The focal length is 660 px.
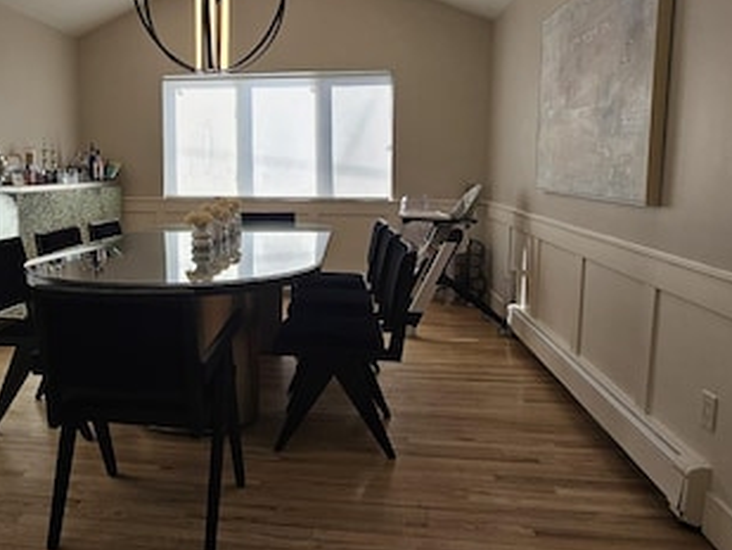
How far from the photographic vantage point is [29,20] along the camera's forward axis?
15.6ft

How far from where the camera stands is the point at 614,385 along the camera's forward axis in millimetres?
3067

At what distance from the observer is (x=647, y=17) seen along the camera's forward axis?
2616 millimetres

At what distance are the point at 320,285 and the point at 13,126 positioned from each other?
288cm

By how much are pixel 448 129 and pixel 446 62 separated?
565 millimetres

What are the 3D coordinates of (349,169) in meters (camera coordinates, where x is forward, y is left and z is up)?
(5.98, 0.20, 0.97)

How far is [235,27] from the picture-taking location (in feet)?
18.6

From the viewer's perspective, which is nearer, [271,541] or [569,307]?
[271,541]

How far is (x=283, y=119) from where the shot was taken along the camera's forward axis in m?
5.92

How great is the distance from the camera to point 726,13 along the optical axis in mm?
2199

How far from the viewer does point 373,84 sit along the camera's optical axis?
5849 millimetres

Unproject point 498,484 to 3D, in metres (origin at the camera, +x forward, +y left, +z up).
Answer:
(2.56, -0.44, -0.74)

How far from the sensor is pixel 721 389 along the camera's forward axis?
89.2 inches

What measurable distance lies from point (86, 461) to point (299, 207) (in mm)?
3755

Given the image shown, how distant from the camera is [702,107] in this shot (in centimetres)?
235

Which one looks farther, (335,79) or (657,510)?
(335,79)

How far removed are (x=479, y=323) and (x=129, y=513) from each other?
3.32m

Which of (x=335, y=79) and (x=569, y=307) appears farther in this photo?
(x=335, y=79)

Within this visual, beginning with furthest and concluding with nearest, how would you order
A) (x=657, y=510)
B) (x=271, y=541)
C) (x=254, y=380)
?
(x=254, y=380) > (x=657, y=510) > (x=271, y=541)

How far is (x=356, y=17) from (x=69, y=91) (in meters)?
2.65

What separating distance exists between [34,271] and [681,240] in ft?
7.50

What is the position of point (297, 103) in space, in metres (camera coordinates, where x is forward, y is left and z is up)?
(5.89, 0.66, 1.58)

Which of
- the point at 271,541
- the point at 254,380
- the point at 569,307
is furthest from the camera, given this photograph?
the point at 569,307
